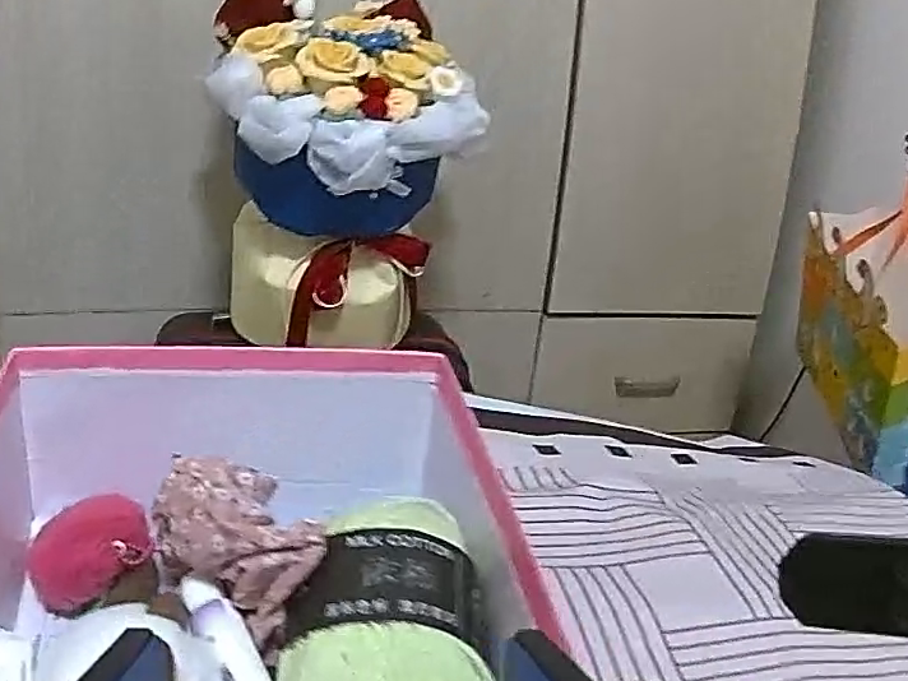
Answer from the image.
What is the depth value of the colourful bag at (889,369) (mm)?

816mm.

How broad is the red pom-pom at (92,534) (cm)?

6.4cm.

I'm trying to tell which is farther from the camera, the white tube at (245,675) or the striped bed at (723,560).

The striped bed.

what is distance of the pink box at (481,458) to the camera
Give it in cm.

38.3cm.

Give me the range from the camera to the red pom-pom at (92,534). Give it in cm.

42.6cm.

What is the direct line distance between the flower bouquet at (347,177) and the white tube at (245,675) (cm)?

58.1cm.

